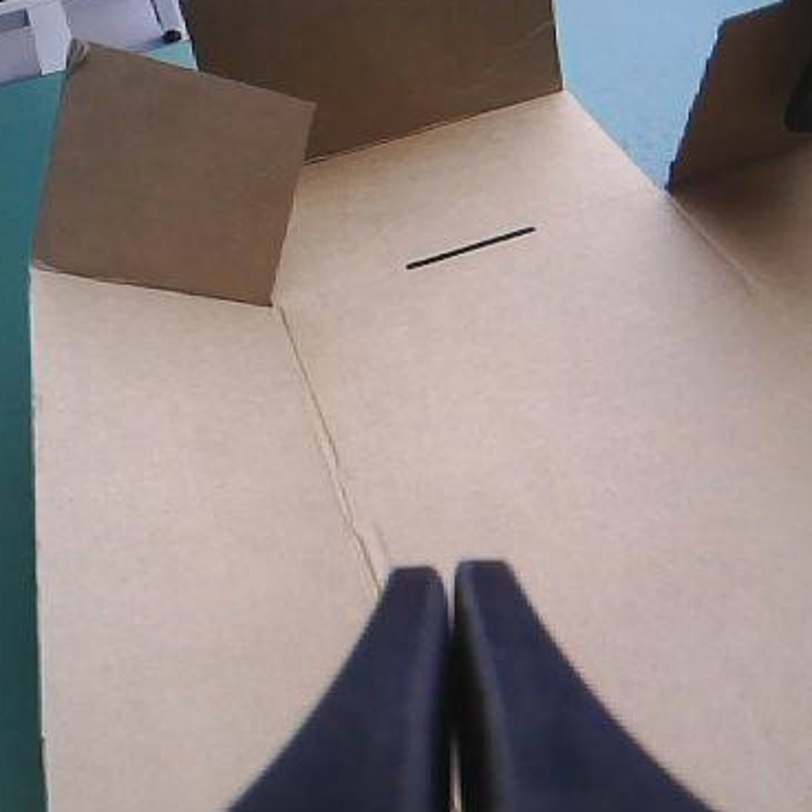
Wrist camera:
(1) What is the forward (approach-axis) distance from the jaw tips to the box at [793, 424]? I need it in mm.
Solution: approximately 234 mm
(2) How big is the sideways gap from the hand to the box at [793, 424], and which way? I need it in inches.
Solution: 4.8 in right
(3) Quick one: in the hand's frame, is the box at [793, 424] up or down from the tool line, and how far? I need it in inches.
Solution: 3.1 in down
